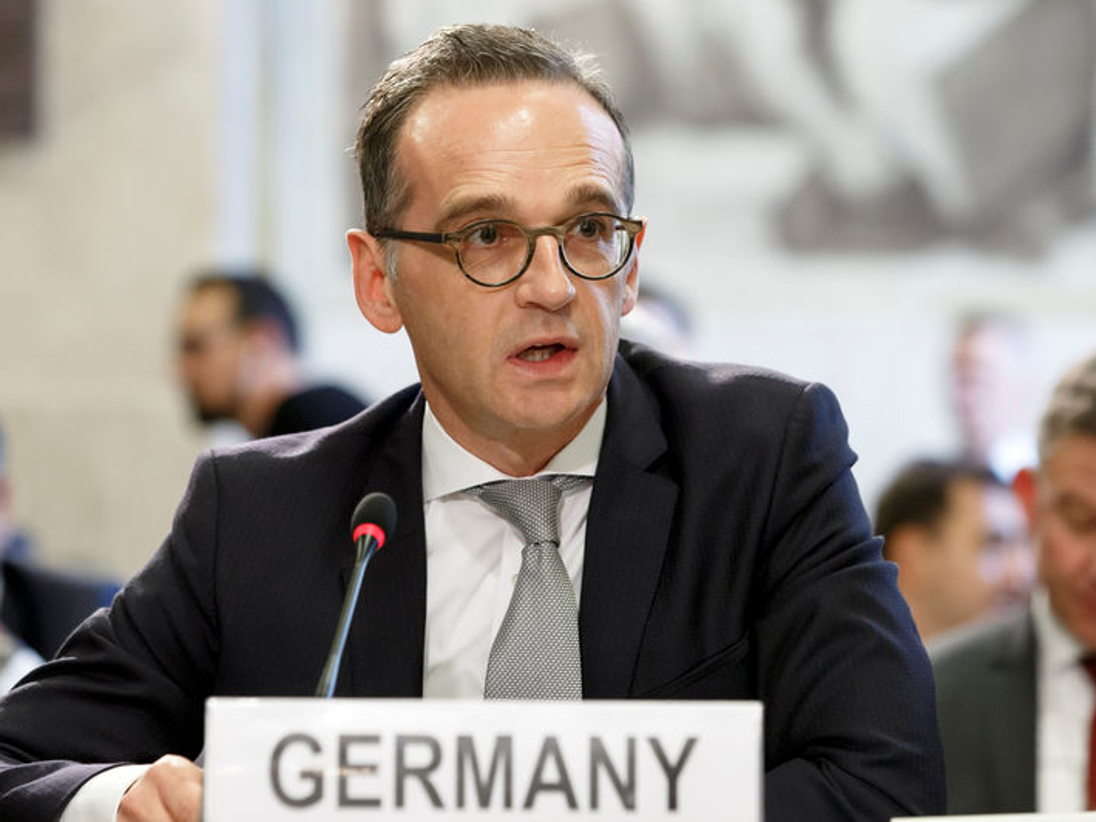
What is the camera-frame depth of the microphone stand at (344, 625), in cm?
364.6
